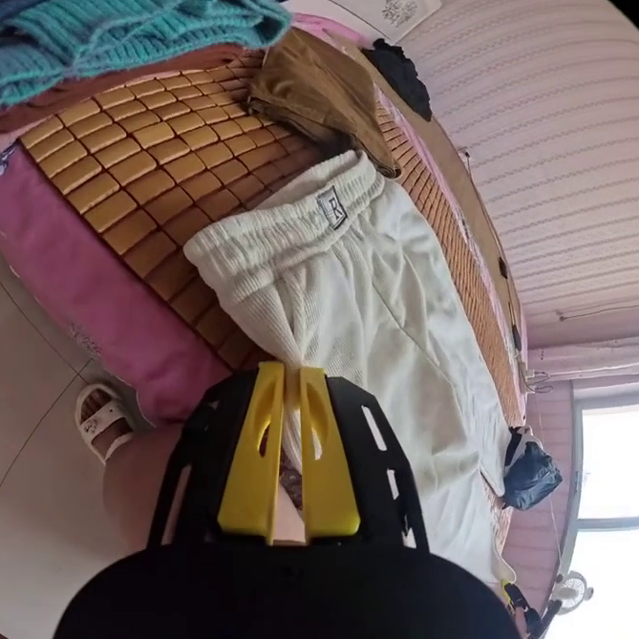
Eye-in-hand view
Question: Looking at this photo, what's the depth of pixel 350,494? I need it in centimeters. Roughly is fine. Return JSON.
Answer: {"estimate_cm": 6}

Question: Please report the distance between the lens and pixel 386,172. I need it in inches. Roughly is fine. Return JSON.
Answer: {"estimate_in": 14}

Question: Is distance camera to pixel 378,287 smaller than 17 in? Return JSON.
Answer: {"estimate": true}

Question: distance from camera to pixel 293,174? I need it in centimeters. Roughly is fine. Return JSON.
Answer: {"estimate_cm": 29}

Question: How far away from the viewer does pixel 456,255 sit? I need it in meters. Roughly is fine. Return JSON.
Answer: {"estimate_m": 0.67}

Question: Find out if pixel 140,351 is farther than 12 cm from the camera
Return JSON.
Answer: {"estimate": true}

